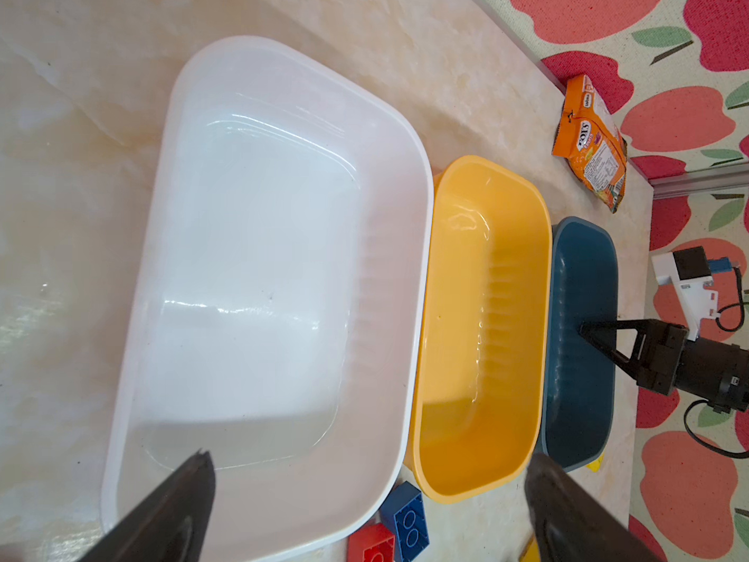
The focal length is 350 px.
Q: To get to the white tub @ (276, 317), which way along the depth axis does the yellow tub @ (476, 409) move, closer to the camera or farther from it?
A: closer
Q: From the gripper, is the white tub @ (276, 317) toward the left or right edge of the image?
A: left
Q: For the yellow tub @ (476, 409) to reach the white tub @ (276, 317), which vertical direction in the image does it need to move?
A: up
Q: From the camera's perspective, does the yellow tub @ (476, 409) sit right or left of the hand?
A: right
